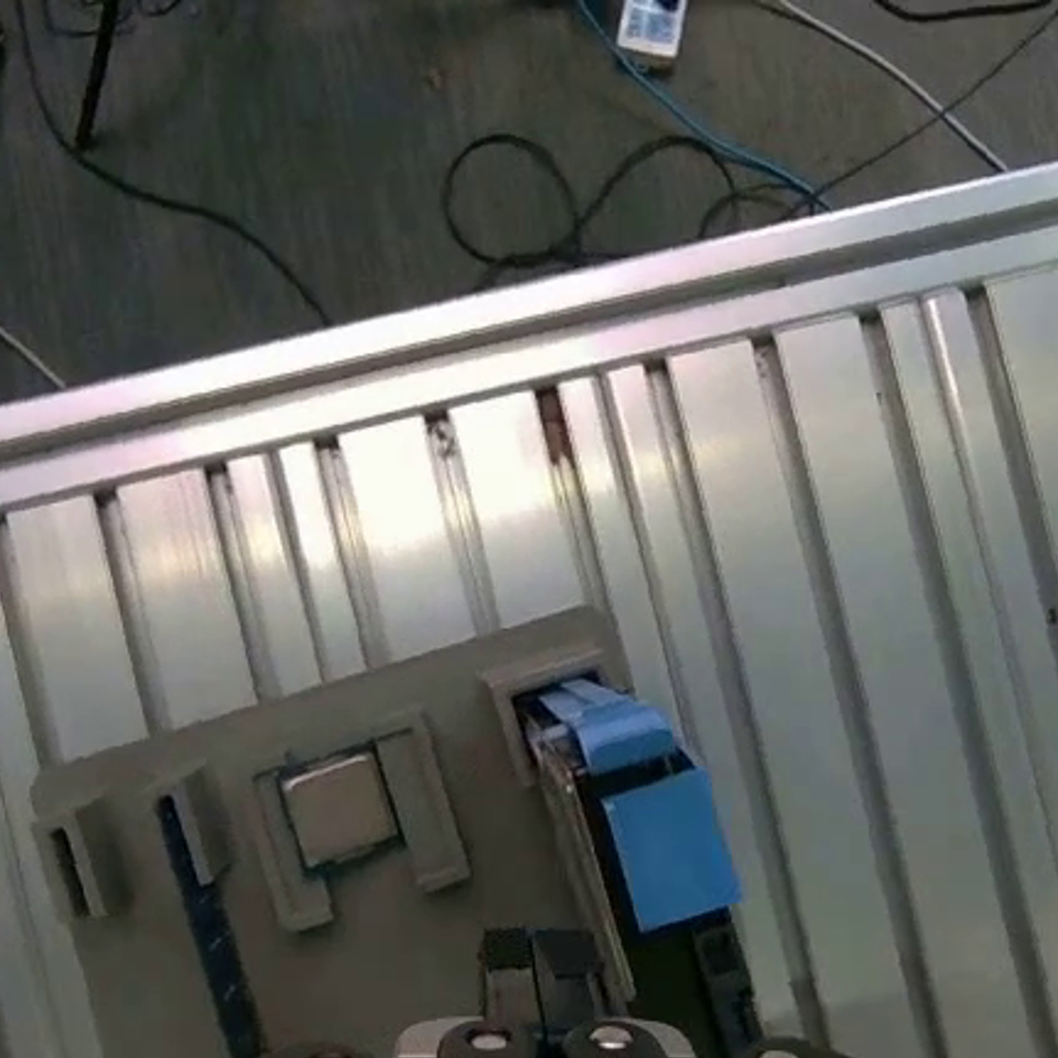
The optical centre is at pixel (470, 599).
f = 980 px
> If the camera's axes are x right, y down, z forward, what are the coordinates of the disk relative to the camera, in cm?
(3.3, 4.4, 18.3)
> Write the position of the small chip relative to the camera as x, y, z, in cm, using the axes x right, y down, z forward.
(-4.2, 6.8, 32.2)
